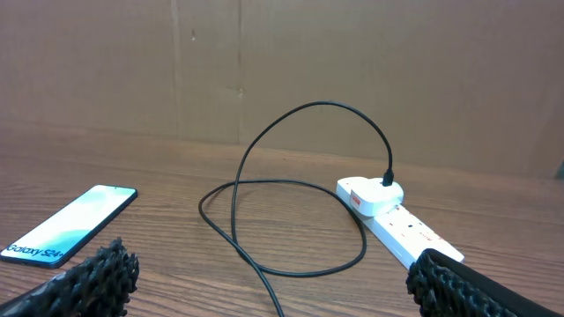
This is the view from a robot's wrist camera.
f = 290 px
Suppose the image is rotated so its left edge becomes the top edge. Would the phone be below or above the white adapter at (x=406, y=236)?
above
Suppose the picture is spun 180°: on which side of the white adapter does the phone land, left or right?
right
